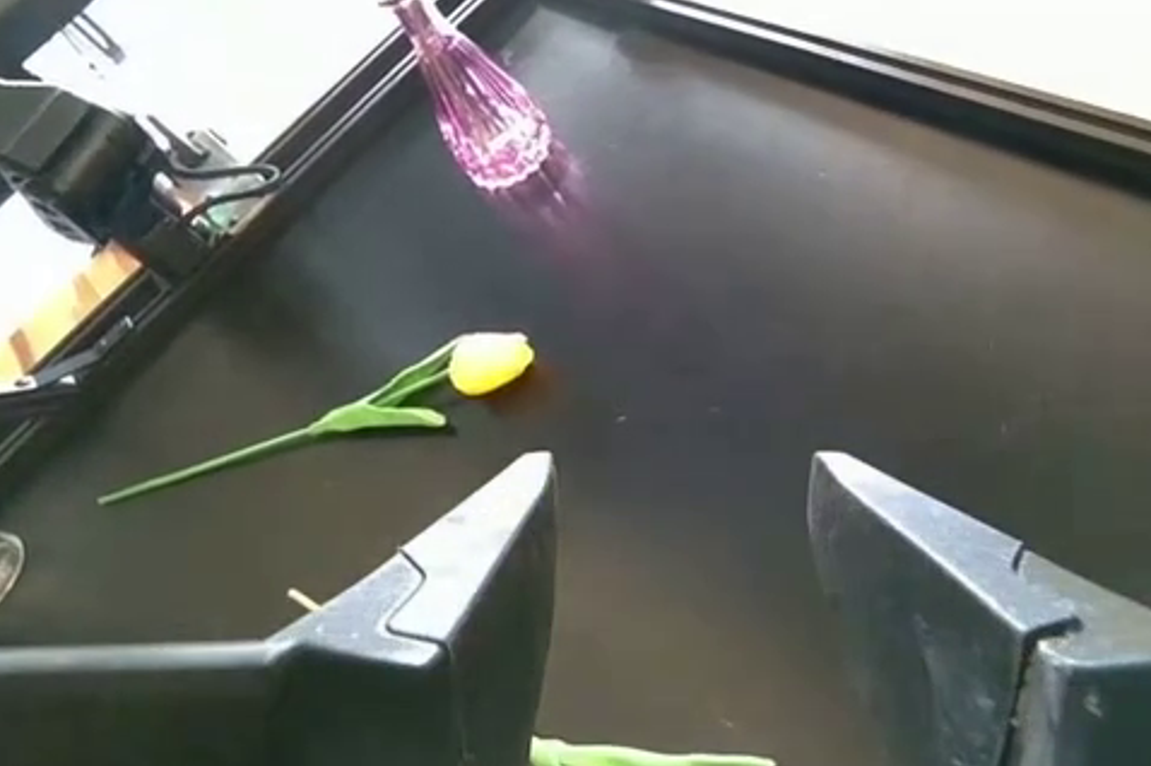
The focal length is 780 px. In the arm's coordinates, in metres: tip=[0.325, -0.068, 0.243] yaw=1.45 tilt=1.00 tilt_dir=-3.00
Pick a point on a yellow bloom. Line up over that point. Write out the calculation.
Yellow bloom: pixel (492, 355)
Going straight down, the gripper lands at: (897, 736)
Gap right in the picture ≈ -0.187 m
Gap up in the picture ≈ 0.208 m
Picture right, in the arm's axes = (cos(yaw), sin(yaw)) = (cos(1.45), sin(1.45)) = (0.121, 0.993)
Picture up, in the arm's axes = (-sin(yaw), cos(yaw)) = (-0.993, 0.121)
Move = gap right × picture right + gap up × picture up = -0.187 × (0.121, 0.993) + 0.208 × (-0.993, 0.121) = (-0.229, -0.161) m
Goal = tip + move = (0.325, -0.068) + (-0.229, -0.161) = (0.096, -0.229) m
Length of the move = √((-0.229)² + (-0.161)²) = 0.280 m
Lined up before the move (within 0.02 m)? 0.280 ≥ 0.02, so no
